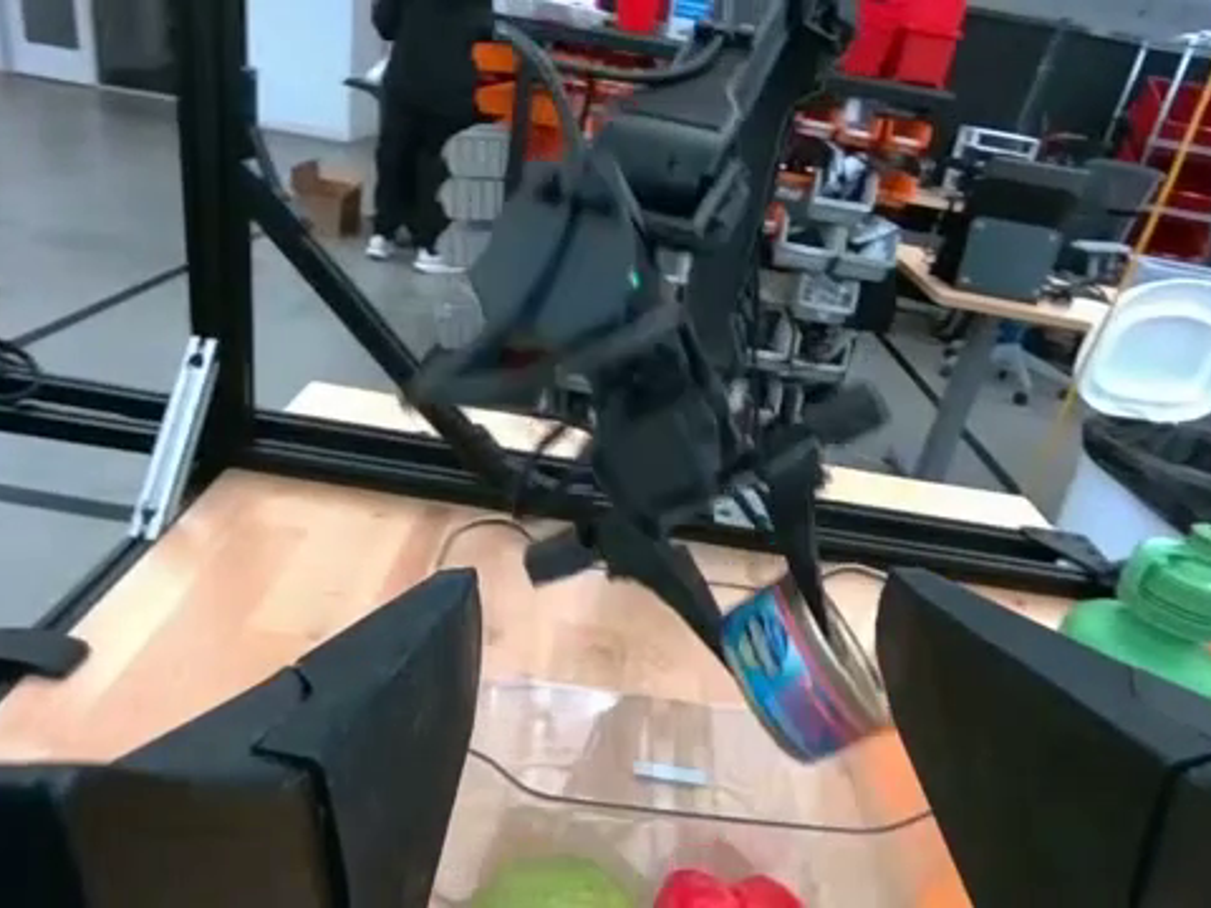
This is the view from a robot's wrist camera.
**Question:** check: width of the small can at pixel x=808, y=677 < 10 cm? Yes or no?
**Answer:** yes

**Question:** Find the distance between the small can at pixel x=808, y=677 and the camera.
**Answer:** approximately 35.8 cm

